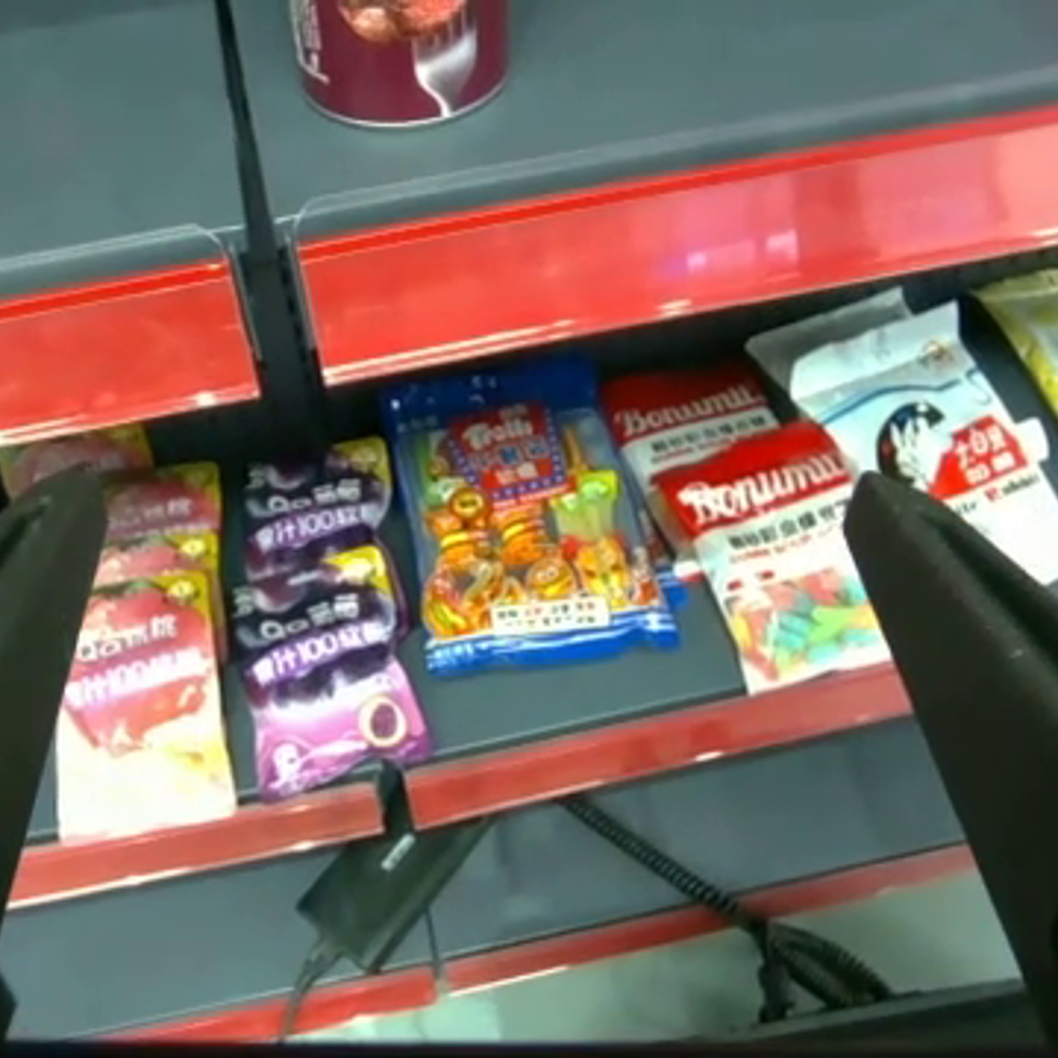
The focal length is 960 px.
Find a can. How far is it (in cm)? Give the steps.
Pixel: (401, 60)
Endpoints: (298, 63), (506, 63)
Size in pixels = 506 − 298 = 208 px
Actual size ≈ 6.2 cm
Depth = focal length × actual size / size in pixels = 960 × 6.2 / 208 = 28.6 cm
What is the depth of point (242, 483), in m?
0.728
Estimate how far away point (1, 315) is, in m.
0.262
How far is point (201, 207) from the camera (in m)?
0.270
